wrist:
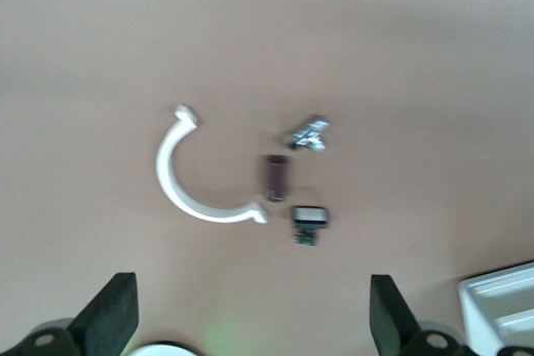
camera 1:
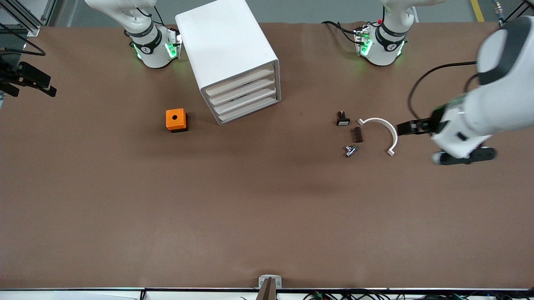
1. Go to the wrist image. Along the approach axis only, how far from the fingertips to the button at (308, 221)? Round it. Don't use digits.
forty centimetres
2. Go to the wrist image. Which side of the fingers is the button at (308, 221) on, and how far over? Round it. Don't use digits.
right five centimetres
